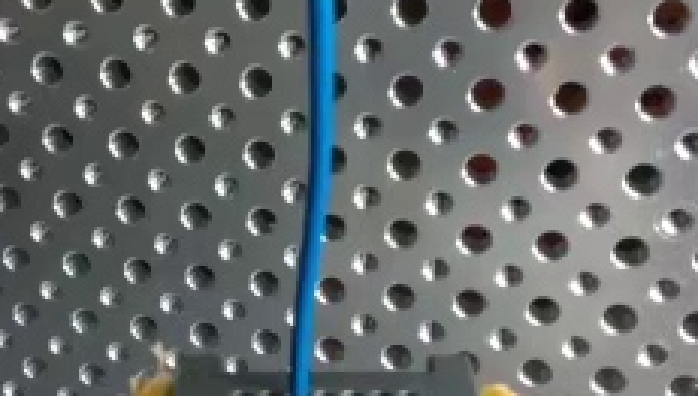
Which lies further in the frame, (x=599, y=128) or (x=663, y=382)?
(x=663, y=382)

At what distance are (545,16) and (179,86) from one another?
0.320ft

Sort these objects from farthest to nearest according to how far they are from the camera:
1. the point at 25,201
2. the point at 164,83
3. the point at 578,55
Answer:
the point at 25,201 > the point at 164,83 > the point at 578,55

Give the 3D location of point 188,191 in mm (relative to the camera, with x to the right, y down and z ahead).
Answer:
(-46, -2, 261)

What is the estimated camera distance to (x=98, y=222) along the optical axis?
0.270 m

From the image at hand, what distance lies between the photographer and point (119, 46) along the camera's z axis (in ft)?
0.814

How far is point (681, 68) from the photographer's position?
8.84 inches

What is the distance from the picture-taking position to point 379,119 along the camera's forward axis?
0.796 ft

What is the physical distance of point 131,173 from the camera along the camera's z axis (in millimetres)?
262

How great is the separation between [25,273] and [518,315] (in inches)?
5.98

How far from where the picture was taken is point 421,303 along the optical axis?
0.856 ft

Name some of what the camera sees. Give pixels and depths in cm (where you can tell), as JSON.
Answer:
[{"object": "perforated table", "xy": [648, 198], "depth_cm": 23.8}, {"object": "blue cable", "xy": [318, 122]}]

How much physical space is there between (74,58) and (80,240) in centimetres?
5.6

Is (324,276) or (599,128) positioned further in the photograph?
(324,276)

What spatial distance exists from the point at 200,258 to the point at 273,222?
25 millimetres

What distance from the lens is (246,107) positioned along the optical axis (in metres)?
0.248

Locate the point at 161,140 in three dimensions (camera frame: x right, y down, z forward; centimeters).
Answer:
(-5.3, -1.6, 25.6)

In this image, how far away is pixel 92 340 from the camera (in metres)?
0.287
